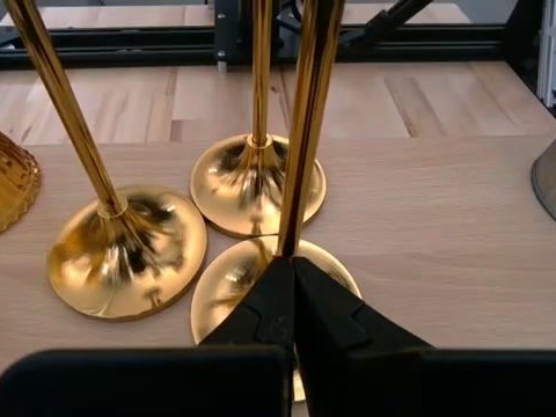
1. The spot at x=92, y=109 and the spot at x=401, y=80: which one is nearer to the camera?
The spot at x=92, y=109
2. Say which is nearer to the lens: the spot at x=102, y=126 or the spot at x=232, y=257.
The spot at x=232, y=257
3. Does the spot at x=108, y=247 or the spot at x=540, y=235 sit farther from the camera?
The spot at x=540, y=235
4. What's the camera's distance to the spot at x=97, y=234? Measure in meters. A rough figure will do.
0.15 m
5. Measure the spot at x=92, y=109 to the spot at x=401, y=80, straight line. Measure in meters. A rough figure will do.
0.41 m
